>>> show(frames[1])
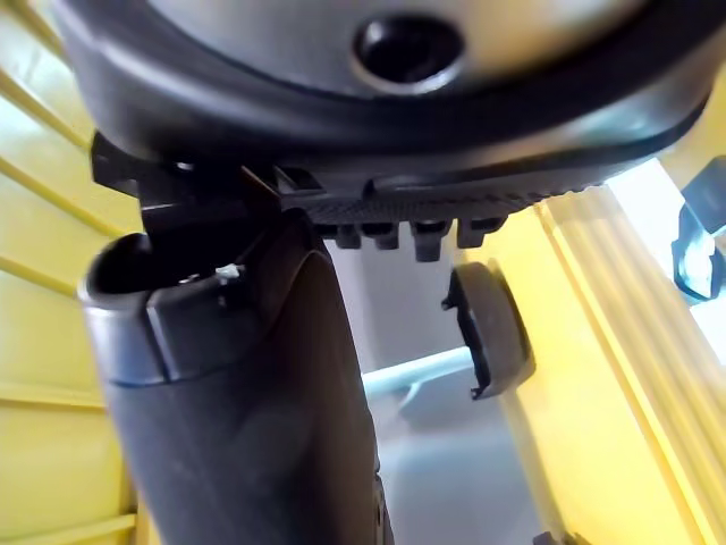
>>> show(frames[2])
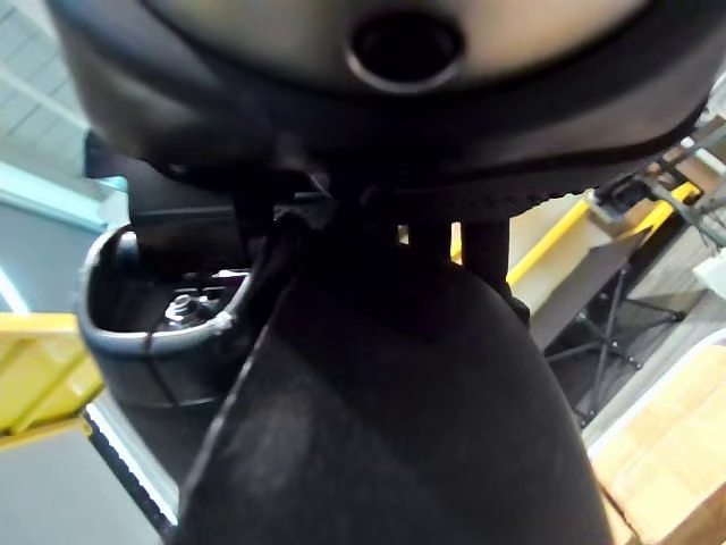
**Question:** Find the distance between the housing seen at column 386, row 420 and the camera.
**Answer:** Around 5.9 cm

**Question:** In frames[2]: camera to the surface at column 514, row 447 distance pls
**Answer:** Around 6.4 cm

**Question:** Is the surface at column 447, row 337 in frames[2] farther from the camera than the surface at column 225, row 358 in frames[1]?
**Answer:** Yes

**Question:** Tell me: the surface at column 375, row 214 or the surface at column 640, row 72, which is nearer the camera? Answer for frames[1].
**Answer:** The surface at column 640, row 72

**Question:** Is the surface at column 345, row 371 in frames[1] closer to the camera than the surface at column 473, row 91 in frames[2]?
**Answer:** No

